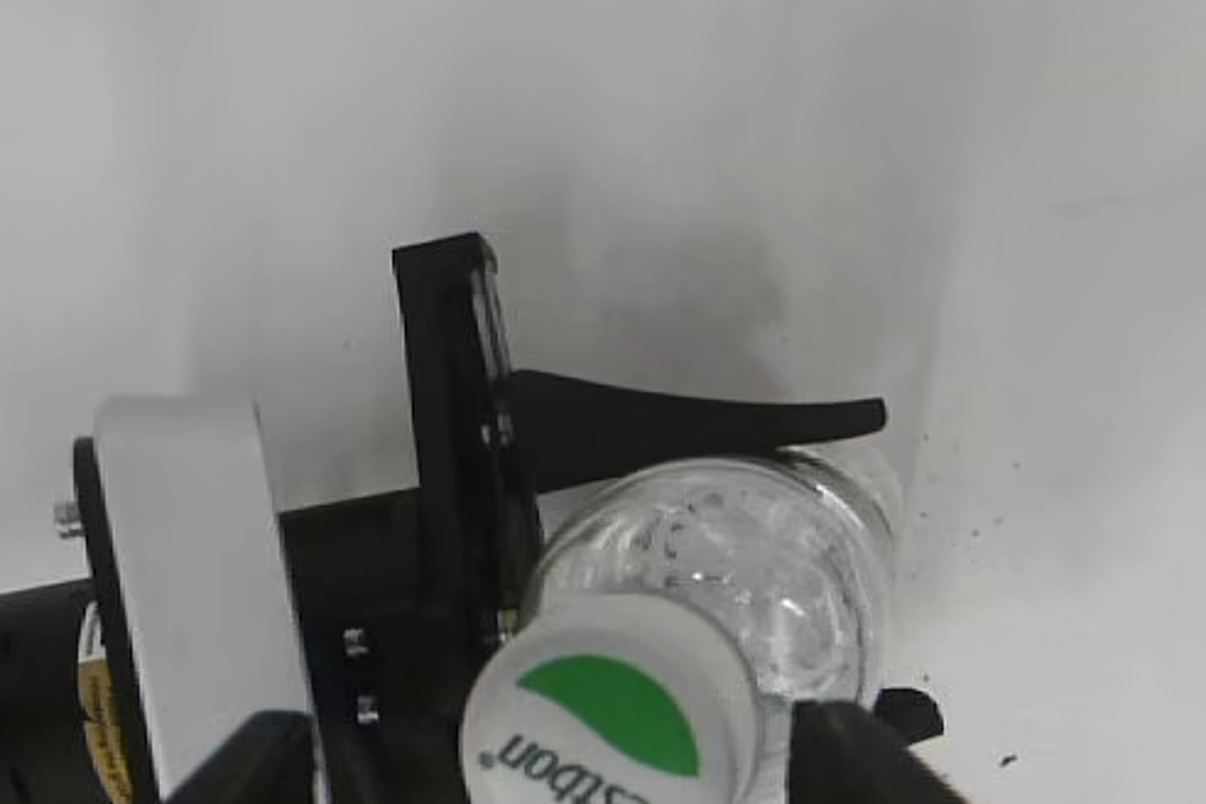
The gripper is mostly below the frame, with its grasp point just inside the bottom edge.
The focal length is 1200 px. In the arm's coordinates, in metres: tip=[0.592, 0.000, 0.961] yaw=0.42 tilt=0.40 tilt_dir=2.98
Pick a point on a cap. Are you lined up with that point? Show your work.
Cap: pixel (621, 768)
Spot straight below the gripper: (563, 783)
Offset right in the image ≈ 0.005 m
Offset up in the image ≈ 0.002 m
Image right, in the arm's axes = (cos(yaw), sin(yaw)) = (cos(0.42), sin(0.42)) = (0.913, 0.408)
Image up, in the arm's axes = (-sin(yaw), cos(yaw)) = (-0.408, 0.913)
Move = offset right · image right + offset up · image up = 0.005 · (0.913, 0.408) + 0.002 · (-0.408, 0.913) = (0.004, 0.004) m
Goal = tip + move = (0.592, 0.000) + (0.004, 0.004) = (0.596, 0.004) m
Distance to move = √(0.004² + 0.004²) = 0.006 m
Lined up (within 0.02 m)? 0.006 < 0.02, so yes
